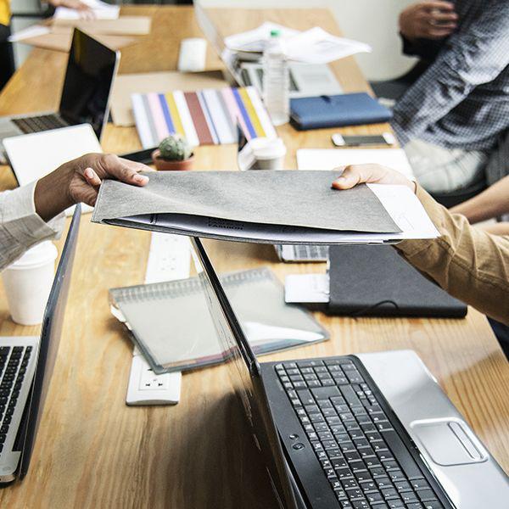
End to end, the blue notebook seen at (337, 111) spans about 0.2 m.
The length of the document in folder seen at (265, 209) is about 0.4 m.
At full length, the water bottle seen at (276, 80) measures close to 0.2 m.
